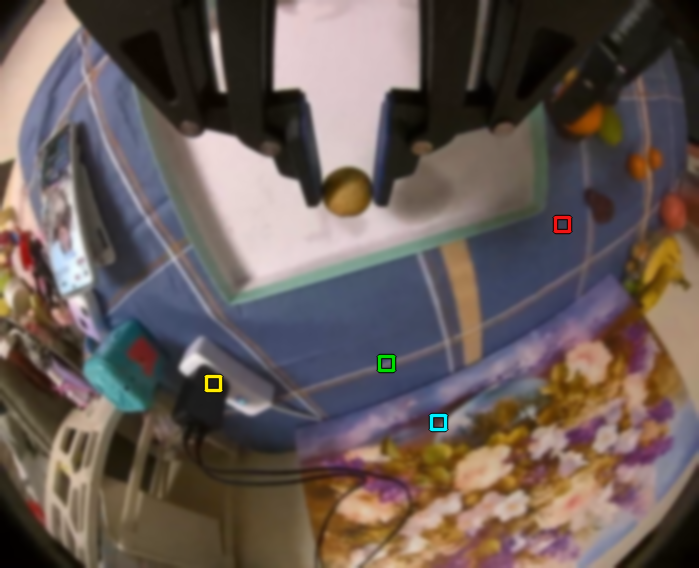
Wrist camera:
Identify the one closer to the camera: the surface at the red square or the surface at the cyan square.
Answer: The surface at the red square
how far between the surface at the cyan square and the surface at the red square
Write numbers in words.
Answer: Twenty-nine centimetres
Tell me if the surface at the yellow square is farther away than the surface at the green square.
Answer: No
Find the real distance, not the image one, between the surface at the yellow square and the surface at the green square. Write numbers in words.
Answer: Twenty centimetres
